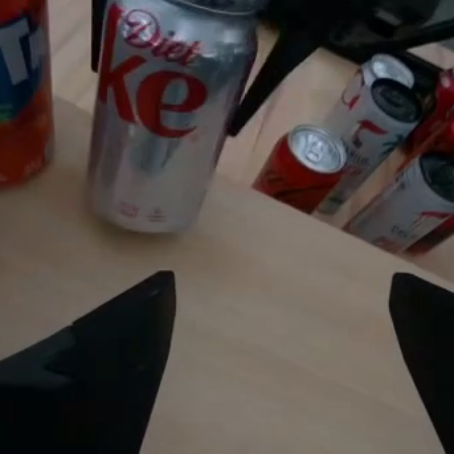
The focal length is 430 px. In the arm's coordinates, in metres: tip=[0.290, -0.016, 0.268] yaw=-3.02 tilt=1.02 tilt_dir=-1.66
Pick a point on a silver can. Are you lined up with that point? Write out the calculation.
Silver can: at (179, 44)
Going straight down, the gripper lands at: (181, 407)
Error right in the picture ≈ -0.037 m
Error up in the picture ≈ 0.092 m
Picture right, in the arm's axes = (cos(yaw), sin(yaw)) = (cos(-3.02), sin(-3.02)) = (-0.993, -0.121)
Picture up, in the arm's axes = (-sin(yaw), cos(yaw)) = (0.121, -0.993)
Move = error right * picture right + error up * picture up = -0.037 * (-0.993, -0.121) + 0.092 * (0.121, -0.993) = (0.048, -0.087) m
New position = tip + move = (0.290, -0.016) + (0.048, -0.087) = (0.338, -0.103) m
Length of the move = sqrt(0.048^2 + (-0.087)^2) = 0.099 m
Lined up (within 0.02 m)? 0.099 >= 0.02, so no
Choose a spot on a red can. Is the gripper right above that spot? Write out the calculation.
Red can: at (299, 176)
Going straight down, the gripper lands at: (181, 407)
Error right in the picture ≈ 0.087 m
Error up in the picture ≈ 0.196 m
Picture right, in the arm's axes = (cos(yaw), sin(yaw)) = (cos(-3.02), sin(-3.02)) = (-0.993, -0.121)
Picture up, in the arm's axes = (-sin(yaw), cos(yaw)) = (0.121, -0.993)
Move = error right * picture right + error up * picture up = 0.087 * (-0.993, -0.121) + 0.196 * (0.121, -0.993) = (-0.063, -0.205) m
New position = tip + move = (0.290, -0.016) + (-0.063, -0.205) = (0.227, -0.221) m
Length of the move = sqrt((-0.063)^2 + (-0.205)^2) = 0.214 m
Lined up (within 0.02 m)? 0.214 >= 0.02, so no
